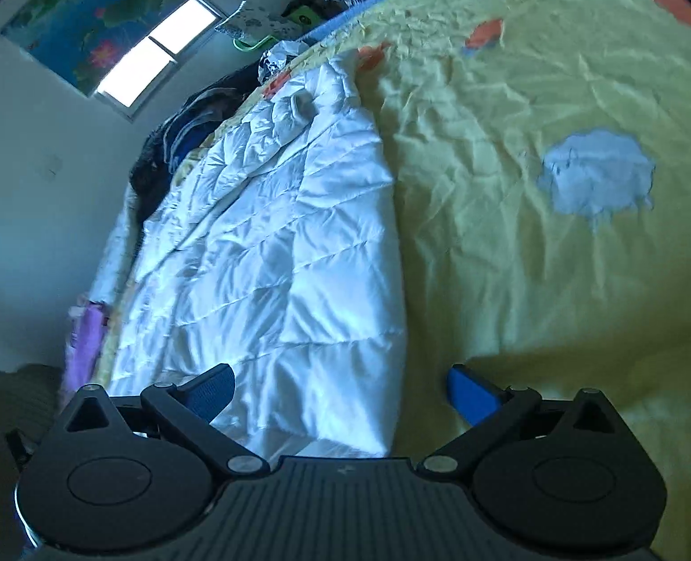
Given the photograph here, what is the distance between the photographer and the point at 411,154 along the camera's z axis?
8.85 inches

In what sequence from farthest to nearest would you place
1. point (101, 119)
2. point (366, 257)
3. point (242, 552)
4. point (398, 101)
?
1. point (101, 119)
2. point (398, 101)
3. point (366, 257)
4. point (242, 552)

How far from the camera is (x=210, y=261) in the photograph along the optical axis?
32.7cm

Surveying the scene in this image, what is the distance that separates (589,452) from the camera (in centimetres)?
4.8

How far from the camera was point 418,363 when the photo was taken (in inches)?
5.70

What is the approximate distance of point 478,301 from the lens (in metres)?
0.14

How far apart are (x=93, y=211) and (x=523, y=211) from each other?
89.95 inches

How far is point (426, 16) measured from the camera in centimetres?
36.0

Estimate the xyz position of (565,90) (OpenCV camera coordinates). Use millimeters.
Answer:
(143, -125, 154)

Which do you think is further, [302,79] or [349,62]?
[302,79]

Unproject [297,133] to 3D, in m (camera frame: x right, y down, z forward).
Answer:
(-0.053, -0.162, 0.337)

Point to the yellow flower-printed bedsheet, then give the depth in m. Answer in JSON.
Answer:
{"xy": [505, 223], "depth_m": 0.150}

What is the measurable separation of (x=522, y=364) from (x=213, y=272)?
0.27m

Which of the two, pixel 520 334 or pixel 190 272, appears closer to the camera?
pixel 520 334

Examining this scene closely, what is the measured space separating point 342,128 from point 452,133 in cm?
11.5

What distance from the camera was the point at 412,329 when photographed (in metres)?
0.15

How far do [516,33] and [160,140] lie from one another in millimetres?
1089

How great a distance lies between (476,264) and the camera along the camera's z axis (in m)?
0.15
